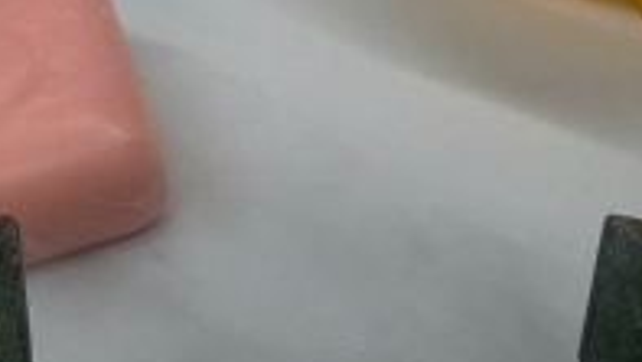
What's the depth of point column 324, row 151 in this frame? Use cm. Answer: ~14.8 centimeters
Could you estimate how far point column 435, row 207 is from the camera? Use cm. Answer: ~14.2 centimeters
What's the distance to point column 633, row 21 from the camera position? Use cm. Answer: ~17.3 centimeters
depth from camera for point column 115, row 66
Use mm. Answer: ~123 millimeters
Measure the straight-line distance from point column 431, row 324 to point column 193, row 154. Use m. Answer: ~0.058 meters
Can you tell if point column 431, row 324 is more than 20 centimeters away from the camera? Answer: No
